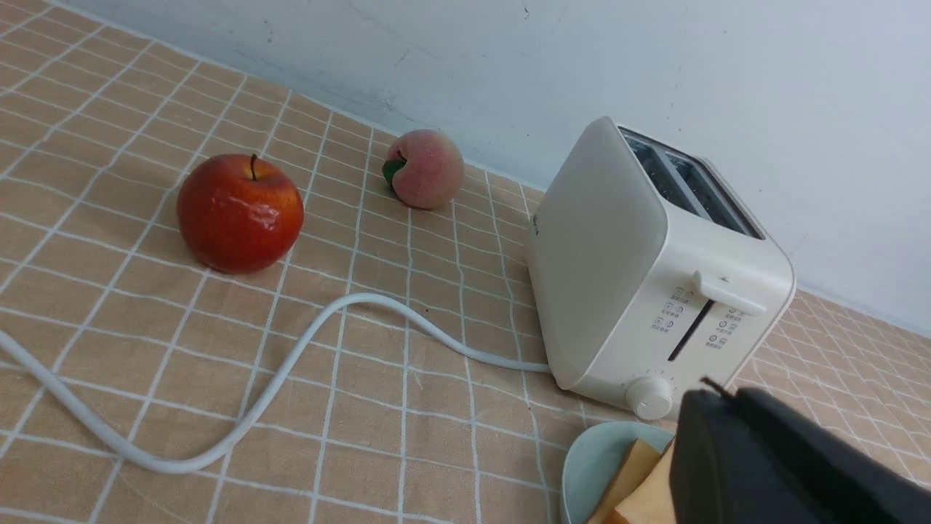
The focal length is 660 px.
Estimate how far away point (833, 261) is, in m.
0.982
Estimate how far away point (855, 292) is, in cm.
102.4
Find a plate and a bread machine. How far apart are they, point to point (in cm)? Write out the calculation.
Plate: at (593, 461), depth: about 44.3 cm
Bread machine: at (640, 291), depth: about 41.8 cm
Offset in the image plane: about 11.8 cm
Depth offset = 44.3 - 41.8 = 2.5 cm
Distance = sqrt(offset in the image plane^2 + depth offset^2) = sqrt(11.8^2 + 2.5^2) = 12.1 cm
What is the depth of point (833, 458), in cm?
9.1
